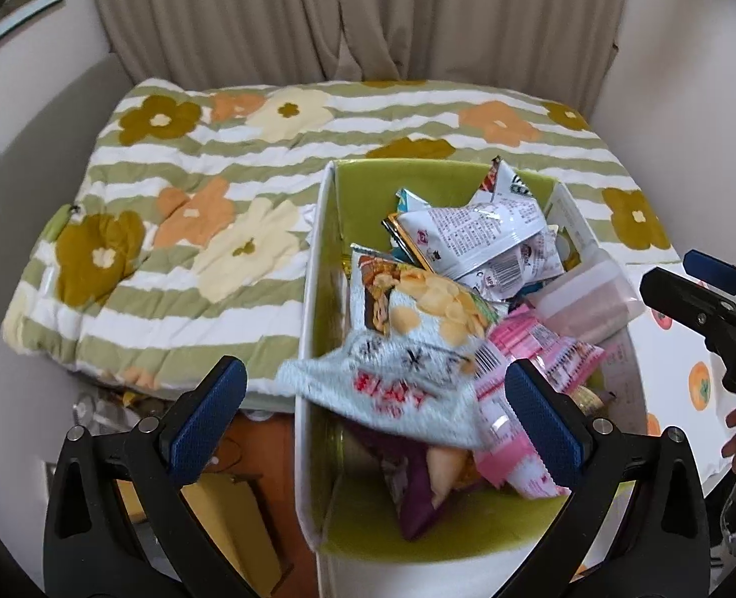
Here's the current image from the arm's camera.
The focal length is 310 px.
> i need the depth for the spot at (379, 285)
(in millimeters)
182 mm.
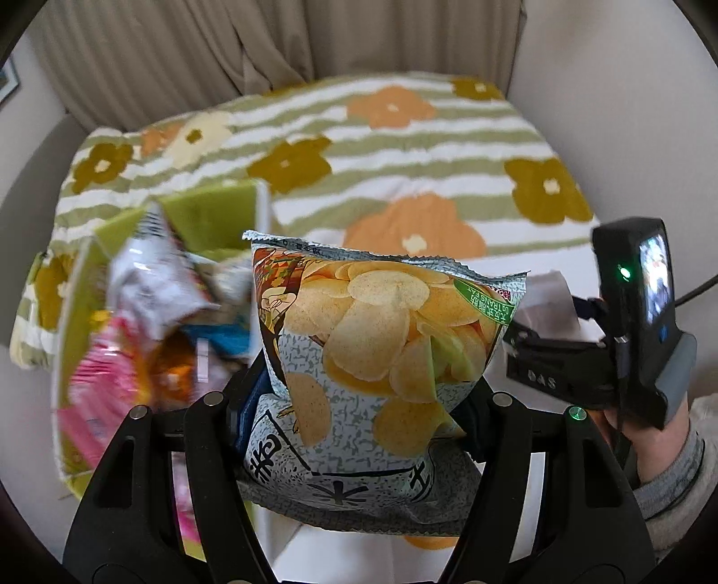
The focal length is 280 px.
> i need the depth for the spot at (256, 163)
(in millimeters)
692 mm.
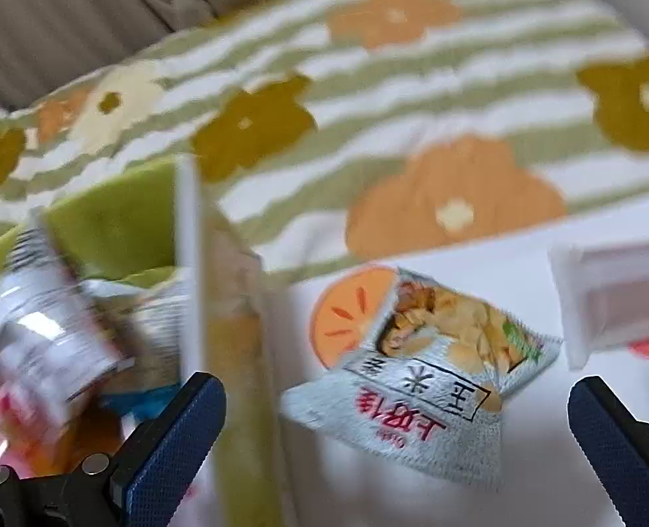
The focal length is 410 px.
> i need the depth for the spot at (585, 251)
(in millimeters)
220 mm.
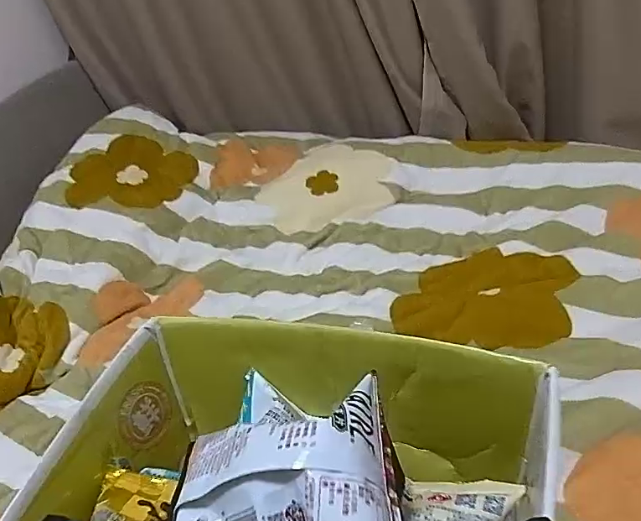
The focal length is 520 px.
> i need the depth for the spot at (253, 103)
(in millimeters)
1315 mm.
